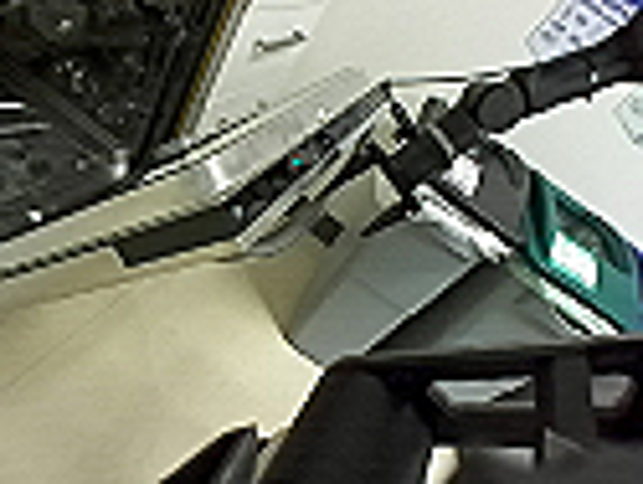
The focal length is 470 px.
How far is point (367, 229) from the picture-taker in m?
0.74

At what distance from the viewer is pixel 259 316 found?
4.435ft

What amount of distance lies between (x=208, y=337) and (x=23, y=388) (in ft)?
1.37

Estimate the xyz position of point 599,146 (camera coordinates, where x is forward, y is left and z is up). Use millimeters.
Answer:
(1289, -770, 265)

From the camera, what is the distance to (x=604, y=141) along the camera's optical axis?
50.31 inches

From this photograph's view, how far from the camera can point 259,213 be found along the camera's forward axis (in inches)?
18.19

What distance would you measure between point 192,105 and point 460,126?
597 mm

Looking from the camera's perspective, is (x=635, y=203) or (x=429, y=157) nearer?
(x=429, y=157)

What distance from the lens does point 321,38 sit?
142.0 centimetres

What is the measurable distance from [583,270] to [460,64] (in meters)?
0.70

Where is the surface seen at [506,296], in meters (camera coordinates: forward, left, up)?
(0.963, -0.383, -0.112)

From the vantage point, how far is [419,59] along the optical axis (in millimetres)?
1353

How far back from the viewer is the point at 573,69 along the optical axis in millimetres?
614

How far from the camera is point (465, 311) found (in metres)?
1.04

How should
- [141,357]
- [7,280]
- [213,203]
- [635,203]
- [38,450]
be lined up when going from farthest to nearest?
[635,203] → [141,357] → [38,450] → [7,280] → [213,203]

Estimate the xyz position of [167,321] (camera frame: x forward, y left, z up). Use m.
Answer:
(1.179, 0.390, -0.201)

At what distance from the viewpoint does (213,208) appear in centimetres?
43.0

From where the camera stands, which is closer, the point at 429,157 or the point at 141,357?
the point at 429,157

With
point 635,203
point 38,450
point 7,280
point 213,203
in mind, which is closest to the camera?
point 213,203

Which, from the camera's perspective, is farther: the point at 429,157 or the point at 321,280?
the point at 321,280

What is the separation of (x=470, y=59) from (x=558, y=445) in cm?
126.8

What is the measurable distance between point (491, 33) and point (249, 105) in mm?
693

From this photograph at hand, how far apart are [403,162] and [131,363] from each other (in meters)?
0.78
